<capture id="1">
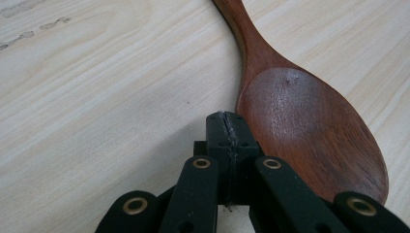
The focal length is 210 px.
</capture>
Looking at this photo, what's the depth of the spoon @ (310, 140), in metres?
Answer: 0.10
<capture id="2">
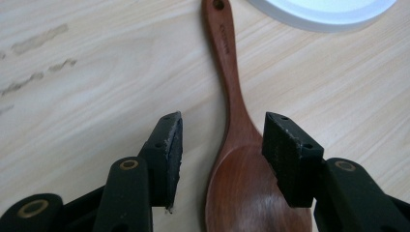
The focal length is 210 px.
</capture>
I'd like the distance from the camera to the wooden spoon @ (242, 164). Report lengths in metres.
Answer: 0.14
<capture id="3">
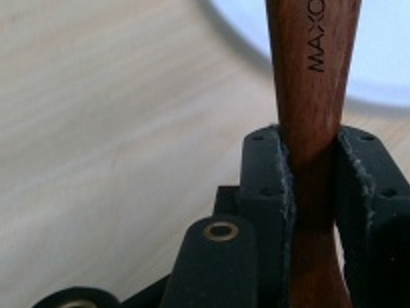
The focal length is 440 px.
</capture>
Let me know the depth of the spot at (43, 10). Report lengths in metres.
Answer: 0.21
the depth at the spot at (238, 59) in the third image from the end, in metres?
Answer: 0.14
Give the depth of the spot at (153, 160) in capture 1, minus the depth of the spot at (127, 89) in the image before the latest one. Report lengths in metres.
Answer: -0.04
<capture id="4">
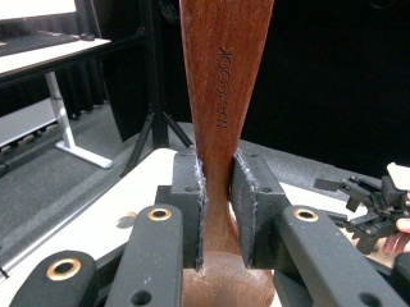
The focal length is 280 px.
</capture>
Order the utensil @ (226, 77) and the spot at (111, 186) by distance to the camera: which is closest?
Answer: utensil @ (226, 77)
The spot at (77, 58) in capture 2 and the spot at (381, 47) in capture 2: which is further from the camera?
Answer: spot at (381, 47) in capture 2
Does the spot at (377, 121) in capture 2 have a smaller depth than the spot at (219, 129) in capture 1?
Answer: no
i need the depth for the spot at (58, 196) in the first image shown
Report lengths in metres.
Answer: 0.10
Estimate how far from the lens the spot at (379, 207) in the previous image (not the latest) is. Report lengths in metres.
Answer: 0.07
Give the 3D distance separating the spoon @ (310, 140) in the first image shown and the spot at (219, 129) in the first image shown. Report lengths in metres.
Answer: 0.05
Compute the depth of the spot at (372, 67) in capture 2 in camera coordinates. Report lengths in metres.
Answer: 0.19
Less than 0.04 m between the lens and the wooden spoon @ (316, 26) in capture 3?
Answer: no
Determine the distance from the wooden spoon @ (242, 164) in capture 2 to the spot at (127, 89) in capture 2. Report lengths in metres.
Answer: 0.10
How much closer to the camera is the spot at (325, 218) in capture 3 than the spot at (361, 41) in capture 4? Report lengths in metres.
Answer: 1.16
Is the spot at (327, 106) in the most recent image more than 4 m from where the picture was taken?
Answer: no
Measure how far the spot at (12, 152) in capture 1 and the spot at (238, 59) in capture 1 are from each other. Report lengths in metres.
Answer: 0.14
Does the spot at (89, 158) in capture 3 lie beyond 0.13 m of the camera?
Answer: yes
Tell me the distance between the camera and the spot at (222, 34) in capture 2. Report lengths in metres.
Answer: 0.16
